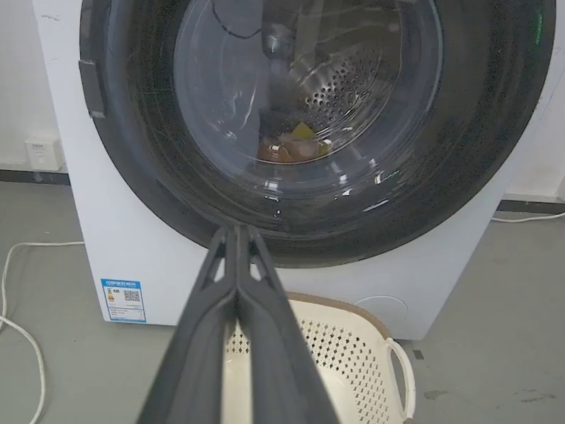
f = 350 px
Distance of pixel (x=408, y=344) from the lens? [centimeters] 71.9cm.
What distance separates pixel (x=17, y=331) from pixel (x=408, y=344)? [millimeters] 774mm.
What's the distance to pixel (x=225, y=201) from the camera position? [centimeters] 46.9cm.
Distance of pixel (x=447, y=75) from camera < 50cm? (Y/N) Y.
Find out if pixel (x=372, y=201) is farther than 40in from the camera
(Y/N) N.
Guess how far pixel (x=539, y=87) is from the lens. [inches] 15.0in.
